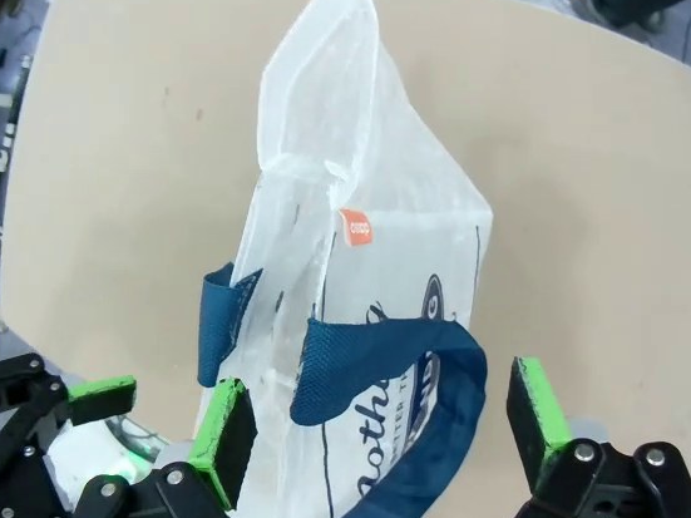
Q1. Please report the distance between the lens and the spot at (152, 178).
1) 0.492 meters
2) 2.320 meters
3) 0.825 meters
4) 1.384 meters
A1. 1)

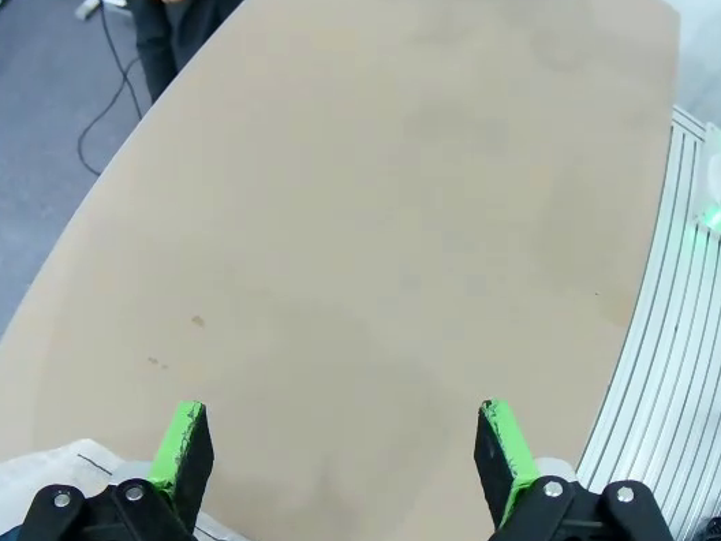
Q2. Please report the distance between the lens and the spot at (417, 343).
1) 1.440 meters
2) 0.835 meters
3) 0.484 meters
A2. 3)

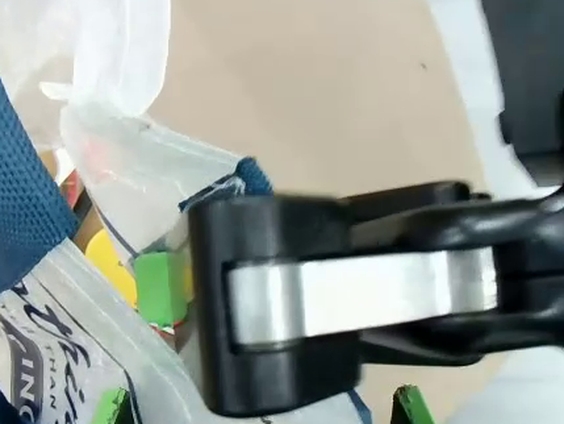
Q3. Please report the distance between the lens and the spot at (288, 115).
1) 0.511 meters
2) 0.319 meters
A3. 1)

